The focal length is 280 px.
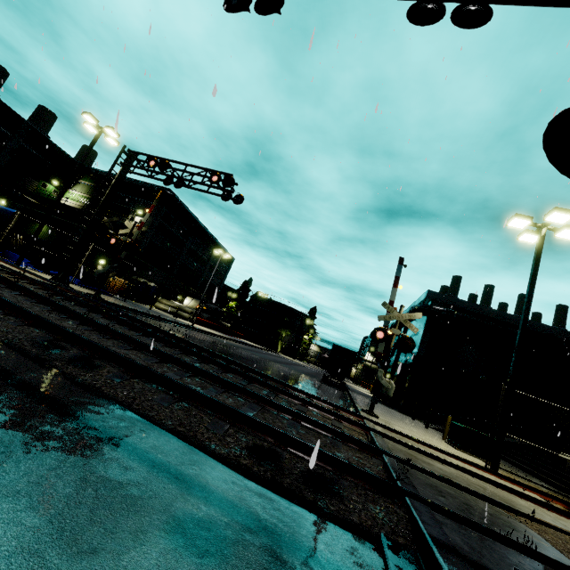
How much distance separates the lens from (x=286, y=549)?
2.36m

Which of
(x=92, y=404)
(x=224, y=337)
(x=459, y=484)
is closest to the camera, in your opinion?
(x=92, y=404)

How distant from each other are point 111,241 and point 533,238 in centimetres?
2204

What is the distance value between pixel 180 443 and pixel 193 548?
63.5 inches

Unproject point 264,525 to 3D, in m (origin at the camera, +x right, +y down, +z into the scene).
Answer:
(-0.18, 2.16, 2.56)

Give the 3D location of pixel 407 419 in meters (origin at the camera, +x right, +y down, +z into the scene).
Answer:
(7.90, 8.70, 18.38)

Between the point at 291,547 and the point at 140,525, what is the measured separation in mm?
1267

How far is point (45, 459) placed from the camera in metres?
2.30

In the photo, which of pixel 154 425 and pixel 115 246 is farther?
pixel 115 246

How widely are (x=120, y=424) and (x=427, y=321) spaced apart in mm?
25876

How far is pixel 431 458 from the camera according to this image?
770cm

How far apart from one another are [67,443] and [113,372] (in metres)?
2.36

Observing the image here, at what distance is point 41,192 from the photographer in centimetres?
3812

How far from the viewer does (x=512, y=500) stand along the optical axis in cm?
646

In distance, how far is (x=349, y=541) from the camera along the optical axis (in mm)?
2852

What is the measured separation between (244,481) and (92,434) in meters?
1.68

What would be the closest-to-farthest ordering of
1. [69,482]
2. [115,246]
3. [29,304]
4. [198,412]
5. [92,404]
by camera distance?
[69,482], [92,404], [198,412], [29,304], [115,246]

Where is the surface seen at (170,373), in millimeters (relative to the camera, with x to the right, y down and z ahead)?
(-2551, 1975, 6352)

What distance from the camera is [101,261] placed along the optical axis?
31328 mm

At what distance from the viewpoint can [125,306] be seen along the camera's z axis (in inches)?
732

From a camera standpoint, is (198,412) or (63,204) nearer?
(198,412)

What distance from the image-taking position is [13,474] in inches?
79.7

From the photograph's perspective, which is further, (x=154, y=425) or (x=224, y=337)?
(x=224, y=337)
